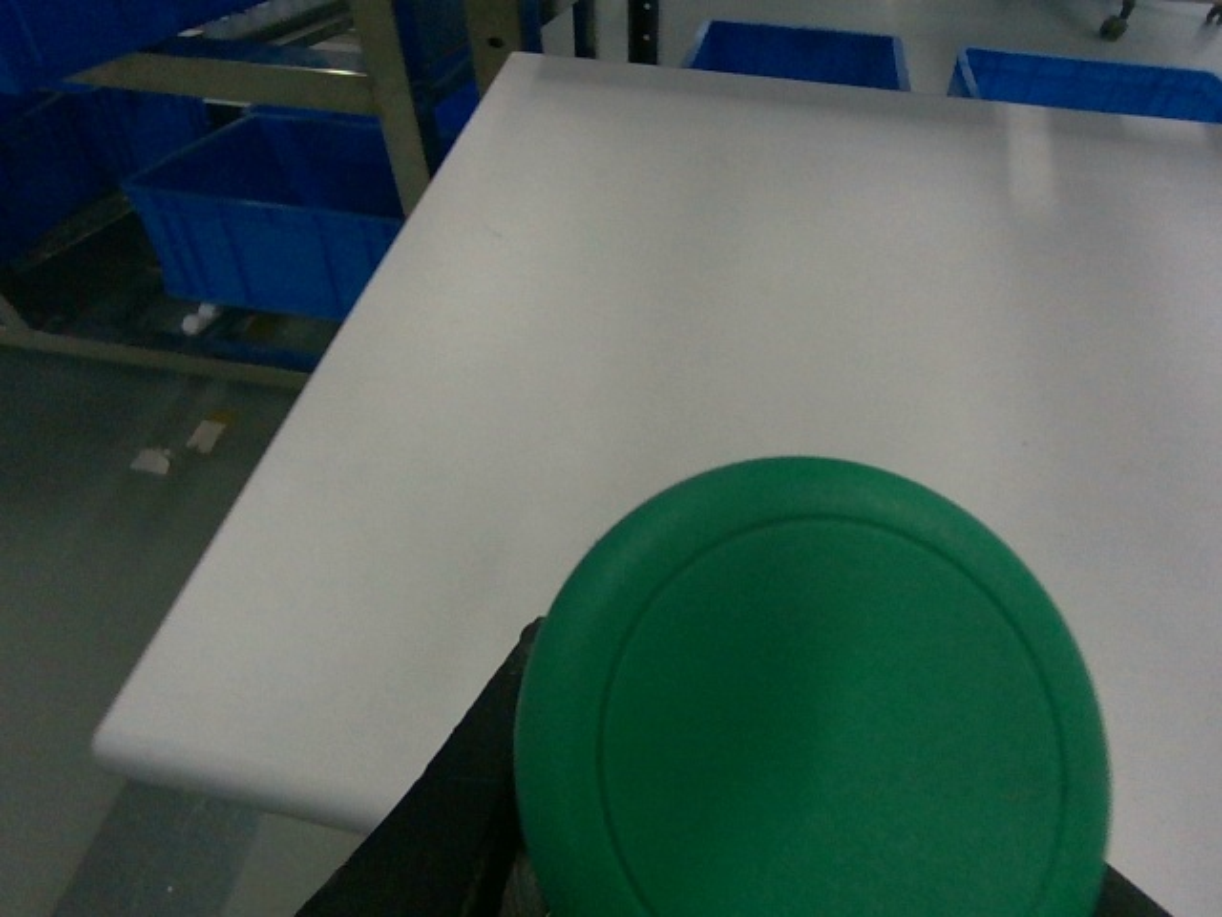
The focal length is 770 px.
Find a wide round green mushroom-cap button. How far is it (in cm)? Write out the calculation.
Pixel: (810, 688)
Edge pixels: (522, 686), (1093, 686)
Size in the image = 1093 - 522 = 571 px
Real size ~ 4.8 cm
Depth = focal length * real size / size in the image = 770 * 4.8 / 571 = 6.5 cm
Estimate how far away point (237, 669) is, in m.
0.270
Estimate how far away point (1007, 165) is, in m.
0.474
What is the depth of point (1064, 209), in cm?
44.7
